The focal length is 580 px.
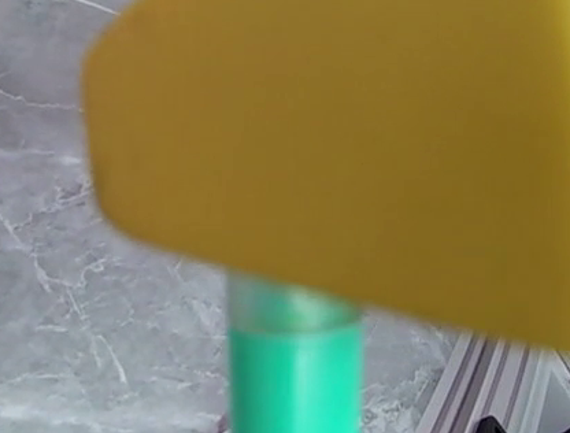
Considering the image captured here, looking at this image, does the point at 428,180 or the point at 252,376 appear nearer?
the point at 428,180

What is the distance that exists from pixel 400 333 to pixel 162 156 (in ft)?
1.36

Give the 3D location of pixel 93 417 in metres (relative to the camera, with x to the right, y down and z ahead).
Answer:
(-0.092, 0.094, 0.252)

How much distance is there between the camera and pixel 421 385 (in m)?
0.41

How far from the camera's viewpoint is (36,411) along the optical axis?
0.23 m

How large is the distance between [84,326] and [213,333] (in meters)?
0.08

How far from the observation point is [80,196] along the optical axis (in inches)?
12.17

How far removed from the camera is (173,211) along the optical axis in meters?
0.04

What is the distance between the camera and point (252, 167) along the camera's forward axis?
3.4 cm

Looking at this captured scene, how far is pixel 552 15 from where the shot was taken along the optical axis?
0.02 metres

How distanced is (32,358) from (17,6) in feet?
0.79

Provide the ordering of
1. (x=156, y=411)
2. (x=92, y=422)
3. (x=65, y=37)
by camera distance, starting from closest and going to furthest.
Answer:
(x=92, y=422) → (x=156, y=411) → (x=65, y=37)

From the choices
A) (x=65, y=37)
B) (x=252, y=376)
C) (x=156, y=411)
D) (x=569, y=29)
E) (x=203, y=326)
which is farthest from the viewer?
(x=65, y=37)

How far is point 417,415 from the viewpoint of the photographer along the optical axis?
395 millimetres

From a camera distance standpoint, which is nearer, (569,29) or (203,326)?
(569,29)

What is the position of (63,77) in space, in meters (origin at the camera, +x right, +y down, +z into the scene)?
(-0.141, -0.090, 0.341)

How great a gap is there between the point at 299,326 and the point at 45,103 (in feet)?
1.04

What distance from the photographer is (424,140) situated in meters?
0.03

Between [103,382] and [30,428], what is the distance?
1.82 inches

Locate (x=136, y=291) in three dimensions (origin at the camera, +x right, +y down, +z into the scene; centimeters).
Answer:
(-8.0, 4.0, 30.3)

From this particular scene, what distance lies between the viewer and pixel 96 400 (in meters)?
0.26

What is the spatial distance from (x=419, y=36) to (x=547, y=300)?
0.01m

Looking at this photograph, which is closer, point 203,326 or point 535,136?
point 535,136
